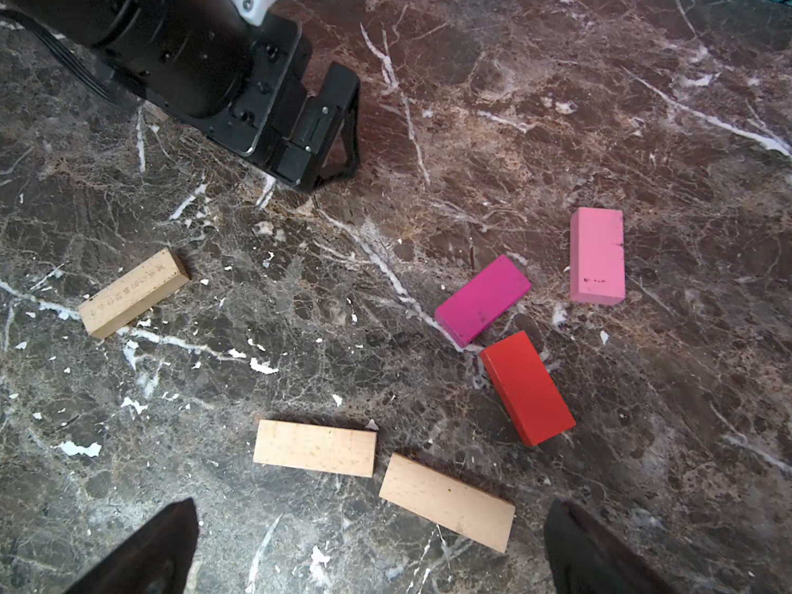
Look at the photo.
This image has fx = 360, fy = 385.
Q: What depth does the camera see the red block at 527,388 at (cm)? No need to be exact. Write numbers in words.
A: Twenty-two centimetres.
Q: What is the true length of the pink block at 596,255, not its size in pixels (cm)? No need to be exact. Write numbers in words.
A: Six centimetres.
